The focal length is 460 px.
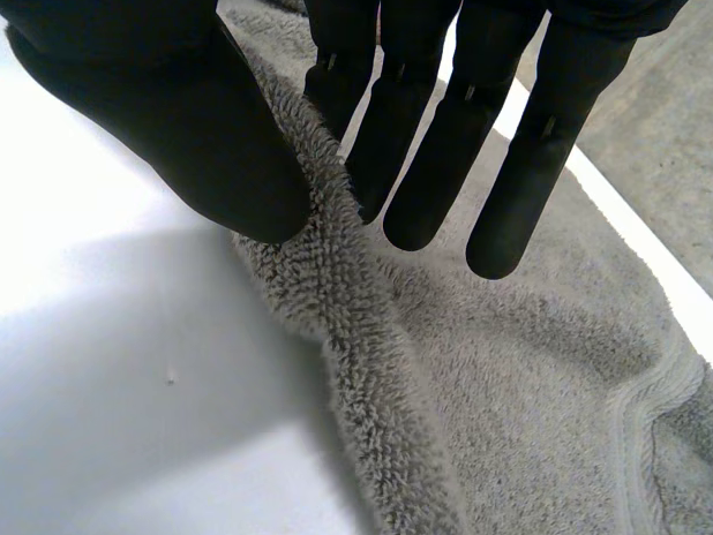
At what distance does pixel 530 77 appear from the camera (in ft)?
2.086

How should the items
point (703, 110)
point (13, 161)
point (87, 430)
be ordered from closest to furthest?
point (87, 430)
point (13, 161)
point (703, 110)

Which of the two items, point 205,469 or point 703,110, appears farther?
point 703,110

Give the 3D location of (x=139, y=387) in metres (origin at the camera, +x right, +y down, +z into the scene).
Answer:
(-0.057, 0.032, 0.119)

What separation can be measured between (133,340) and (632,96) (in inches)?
25.26

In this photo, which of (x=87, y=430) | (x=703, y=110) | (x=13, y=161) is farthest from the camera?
(x=703, y=110)

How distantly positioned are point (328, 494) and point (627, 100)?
0.623 meters

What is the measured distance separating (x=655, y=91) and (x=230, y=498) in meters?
0.644

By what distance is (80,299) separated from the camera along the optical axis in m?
0.122

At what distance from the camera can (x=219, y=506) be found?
0.115 meters

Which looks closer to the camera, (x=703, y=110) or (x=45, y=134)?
(x=45, y=134)

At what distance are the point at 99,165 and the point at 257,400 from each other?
3.56 inches

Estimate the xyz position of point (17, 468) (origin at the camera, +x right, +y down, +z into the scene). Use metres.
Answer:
(-0.076, 0.045, 0.100)

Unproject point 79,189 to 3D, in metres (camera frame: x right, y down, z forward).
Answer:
(-0.085, -0.024, 0.137)

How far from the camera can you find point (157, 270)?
13.6 cm

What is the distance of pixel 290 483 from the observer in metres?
0.126

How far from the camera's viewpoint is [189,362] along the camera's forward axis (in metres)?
0.128

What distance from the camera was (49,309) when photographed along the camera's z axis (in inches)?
4.62

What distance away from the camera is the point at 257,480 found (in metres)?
0.122

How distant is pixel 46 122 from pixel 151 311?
74 millimetres

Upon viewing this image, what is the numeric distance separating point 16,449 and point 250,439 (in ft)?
0.177

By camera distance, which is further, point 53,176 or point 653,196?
point 653,196

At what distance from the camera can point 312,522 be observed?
124mm
